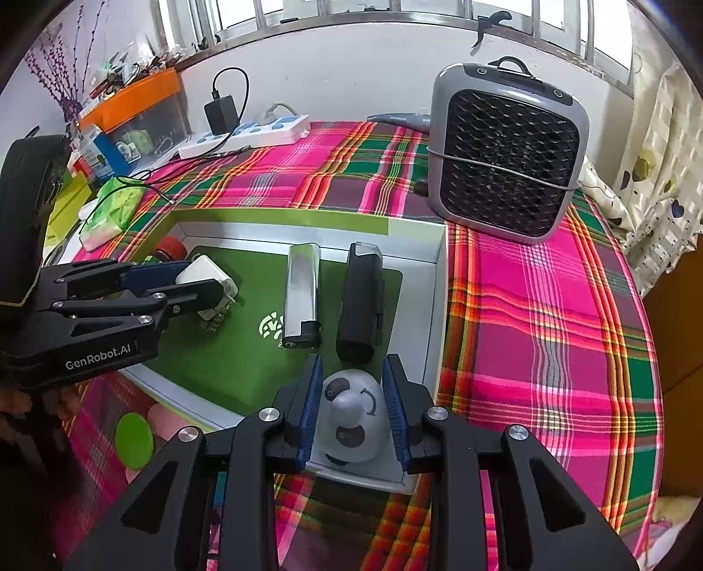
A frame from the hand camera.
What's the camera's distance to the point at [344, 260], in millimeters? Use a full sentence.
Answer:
Relative to the camera, the point at [344, 260] sits at a depth of 189 mm.
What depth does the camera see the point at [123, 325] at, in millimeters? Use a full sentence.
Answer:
The point at [123, 325] sits 83 mm from the camera.
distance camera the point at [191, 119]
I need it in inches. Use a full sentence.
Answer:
Relative to the camera, the point at [191, 119] sits at a depth of 20.3 in.
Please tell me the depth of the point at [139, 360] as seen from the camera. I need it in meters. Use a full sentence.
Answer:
From the lens, the point at [139, 360] is about 0.088 m away.
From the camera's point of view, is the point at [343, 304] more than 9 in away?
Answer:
no
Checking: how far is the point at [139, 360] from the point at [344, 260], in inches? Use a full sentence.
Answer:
The point at [139, 360] and the point at [344, 260] sit about 5.6 in from each other.
